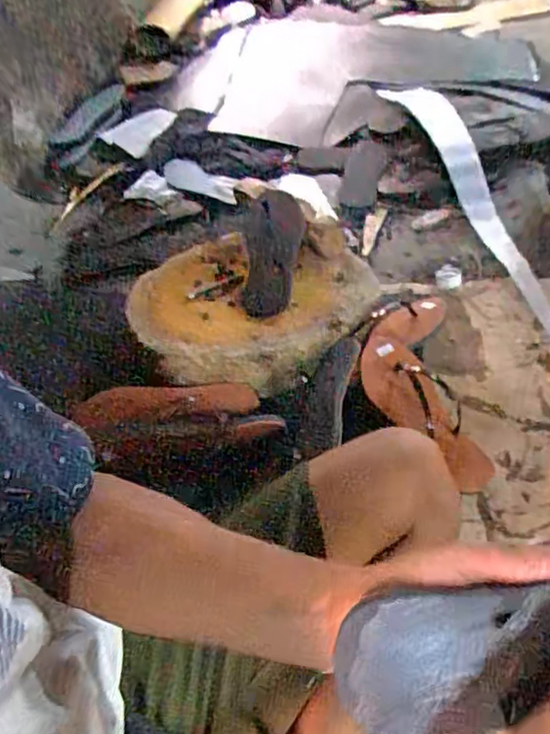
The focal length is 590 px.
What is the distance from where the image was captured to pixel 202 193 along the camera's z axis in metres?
1.270

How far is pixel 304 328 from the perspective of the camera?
0.825m

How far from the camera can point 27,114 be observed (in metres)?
1.384

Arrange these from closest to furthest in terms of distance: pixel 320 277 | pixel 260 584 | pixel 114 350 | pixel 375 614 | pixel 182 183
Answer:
pixel 375 614
pixel 260 584
pixel 114 350
pixel 320 277
pixel 182 183

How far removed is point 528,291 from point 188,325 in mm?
520

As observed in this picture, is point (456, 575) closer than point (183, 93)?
Yes

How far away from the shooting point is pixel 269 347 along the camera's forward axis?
0.806m

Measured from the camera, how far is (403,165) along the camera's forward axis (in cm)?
122.7

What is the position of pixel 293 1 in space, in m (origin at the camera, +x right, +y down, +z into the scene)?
(0.069, -0.947, 1.807)

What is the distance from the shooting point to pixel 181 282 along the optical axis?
970 mm

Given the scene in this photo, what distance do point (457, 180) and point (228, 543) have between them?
3.129 ft

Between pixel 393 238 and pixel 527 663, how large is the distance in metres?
0.957

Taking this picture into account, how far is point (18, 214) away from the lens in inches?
50.82

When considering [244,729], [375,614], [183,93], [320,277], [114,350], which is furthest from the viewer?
[183,93]

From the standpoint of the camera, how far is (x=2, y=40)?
135.7cm

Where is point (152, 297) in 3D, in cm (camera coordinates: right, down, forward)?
(-18.0, -9.2, 95.5)

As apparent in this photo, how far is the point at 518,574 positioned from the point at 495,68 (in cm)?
147.6

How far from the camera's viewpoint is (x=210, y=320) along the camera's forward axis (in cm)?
88.0

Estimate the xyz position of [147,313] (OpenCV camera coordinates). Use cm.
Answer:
(-18.1, -6.6, 92.1)

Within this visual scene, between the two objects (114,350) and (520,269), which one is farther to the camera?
(520,269)

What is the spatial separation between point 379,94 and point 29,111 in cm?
74.0

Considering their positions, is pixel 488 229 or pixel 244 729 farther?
pixel 488 229

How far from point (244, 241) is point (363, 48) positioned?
2.866 feet
